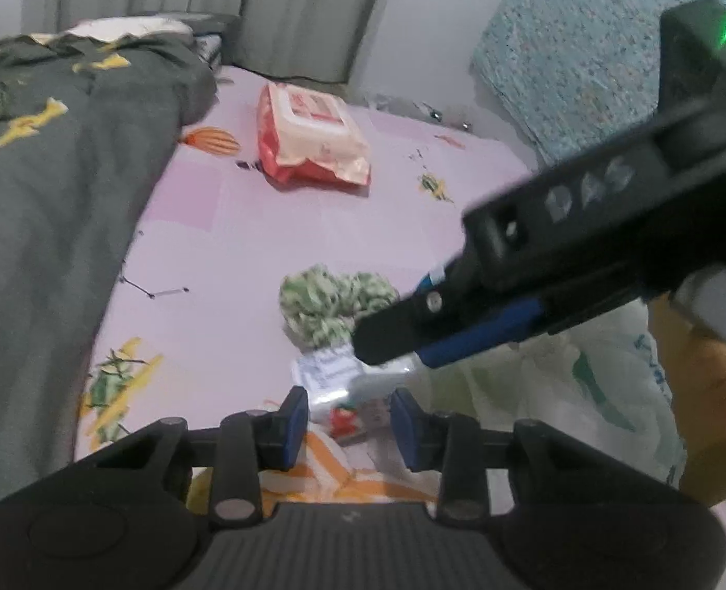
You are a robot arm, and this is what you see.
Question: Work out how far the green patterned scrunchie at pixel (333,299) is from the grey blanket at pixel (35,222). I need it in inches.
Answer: around 7.9 in

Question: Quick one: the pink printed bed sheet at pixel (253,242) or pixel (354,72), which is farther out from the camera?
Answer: pixel (354,72)

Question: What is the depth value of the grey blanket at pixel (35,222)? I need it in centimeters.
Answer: around 17.3 cm

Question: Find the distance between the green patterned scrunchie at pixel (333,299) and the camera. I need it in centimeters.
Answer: around 23.8 cm

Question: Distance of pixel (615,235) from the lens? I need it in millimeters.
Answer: around 82 mm

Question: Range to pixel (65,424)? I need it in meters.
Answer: around 0.149 m

